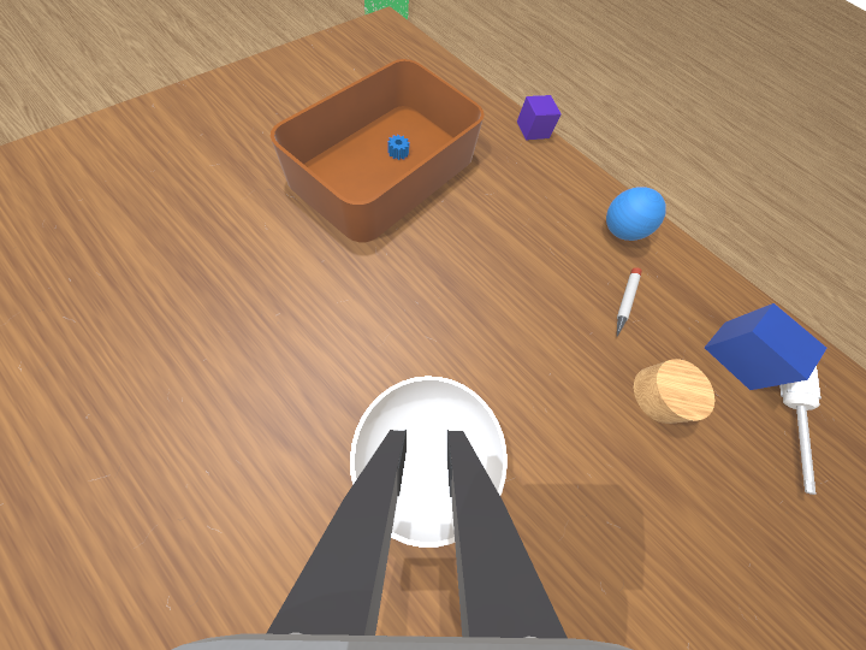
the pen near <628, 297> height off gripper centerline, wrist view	Up by 5.2 centimeters
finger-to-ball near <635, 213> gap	33.4 centimeters
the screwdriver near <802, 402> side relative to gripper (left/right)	Right
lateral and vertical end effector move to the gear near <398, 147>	Left by 3.7 centimeters, then up by 22.2 centimeters
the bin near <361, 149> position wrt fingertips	Left by 8.3 centimeters, then up by 22.3 centimeters, then forward by 26.8 centimeters
